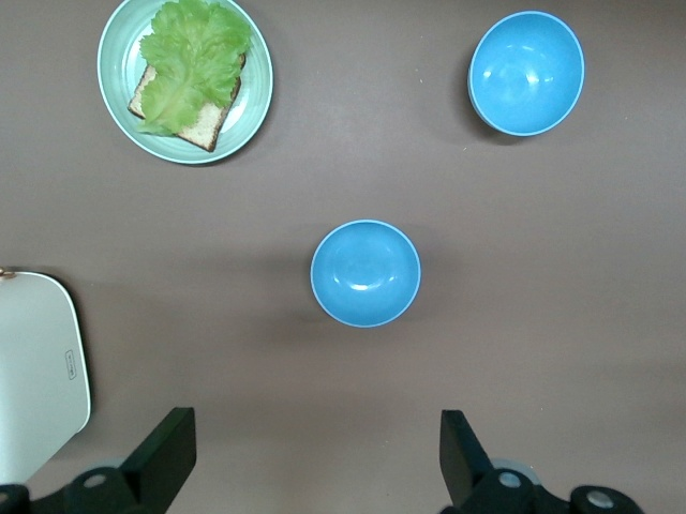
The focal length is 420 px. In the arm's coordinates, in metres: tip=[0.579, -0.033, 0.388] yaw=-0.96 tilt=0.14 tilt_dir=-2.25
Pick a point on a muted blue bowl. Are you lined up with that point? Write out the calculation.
Muted blue bowl: at (366, 273)
Spot straight below the gripper: (326, 248)
Gap right in the picture ≈ 0.051 m
Gap up in the picture ≈ -0.039 m
Picture right, in the arm's axes = (cos(yaw), sin(yaw)) = (cos(-0.96), sin(-0.96)) = (0.574, -0.819)
Picture up, in the arm's axes = (-sin(yaw), cos(yaw)) = (0.819, 0.574)
Move = gap right × picture right + gap up × picture up = 0.051 × (0.574, -0.819) + (-0.039) × (0.819, 0.574) = (-0.003, -0.064) m
Goal = tip + move = (0.579, -0.033) + (-0.003, -0.064) = (0.576, -0.097) m
Length of the move = √((-0.003)² + (-0.064)²) = 0.064 m
Lined up (within 0.02 m)? 0.064 ≥ 0.02, so no
